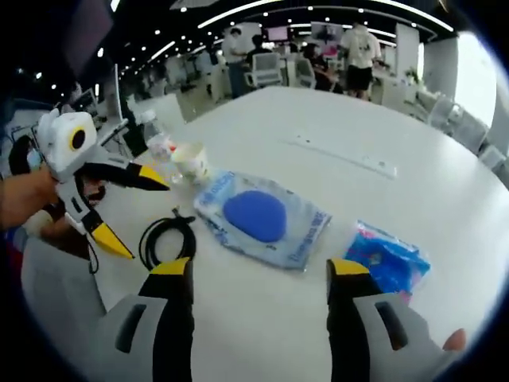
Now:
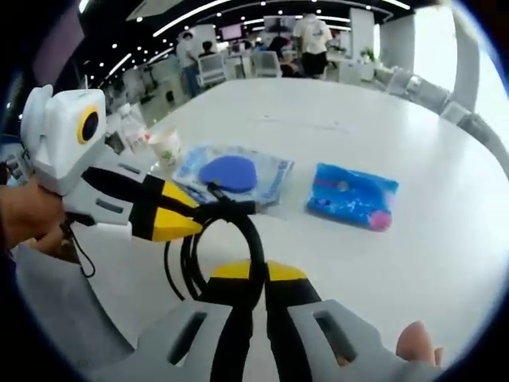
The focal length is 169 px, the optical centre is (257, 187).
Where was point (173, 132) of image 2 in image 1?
[199, 152]
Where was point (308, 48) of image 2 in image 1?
[354, 62]
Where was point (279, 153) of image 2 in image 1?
[314, 198]
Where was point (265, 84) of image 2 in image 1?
[305, 97]
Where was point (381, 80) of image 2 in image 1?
[423, 105]
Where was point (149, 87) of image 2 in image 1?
[191, 76]
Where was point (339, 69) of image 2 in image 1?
[383, 87]
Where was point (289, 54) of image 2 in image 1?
[334, 64]
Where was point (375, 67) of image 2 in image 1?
[419, 89]
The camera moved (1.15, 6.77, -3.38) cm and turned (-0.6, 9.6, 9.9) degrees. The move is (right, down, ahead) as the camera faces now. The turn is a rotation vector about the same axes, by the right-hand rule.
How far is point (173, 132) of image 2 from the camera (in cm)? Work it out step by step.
In image 1: (199, 152)
Lens distortion: too large to triangulate
Depth ≈ 30.1 cm
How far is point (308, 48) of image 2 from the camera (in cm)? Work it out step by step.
In image 1: (354, 62)
Lens distortion: too large to triangulate
Depth ≈ 176.3 cm
